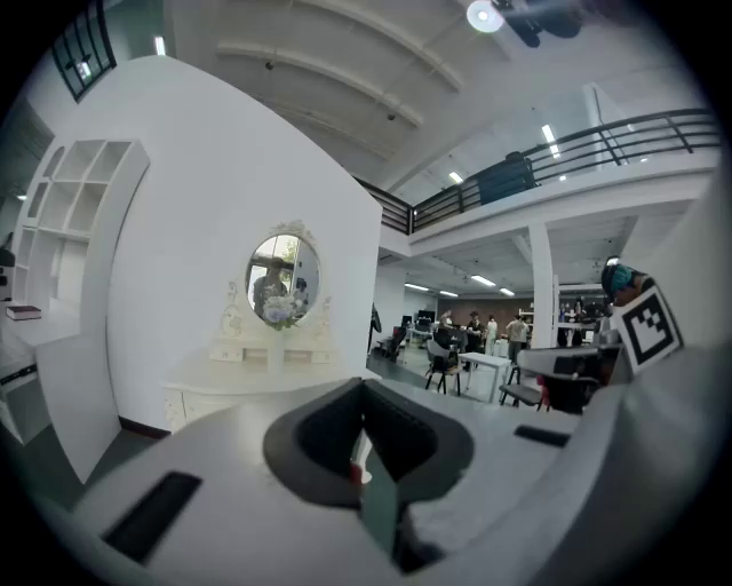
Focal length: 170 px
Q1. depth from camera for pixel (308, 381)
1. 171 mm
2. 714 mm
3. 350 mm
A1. 2

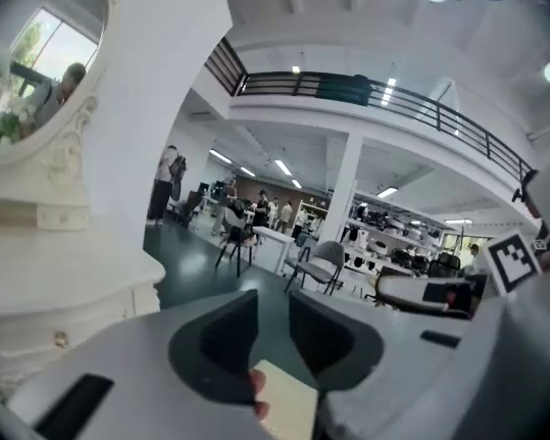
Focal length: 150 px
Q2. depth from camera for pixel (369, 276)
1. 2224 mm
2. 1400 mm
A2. 1

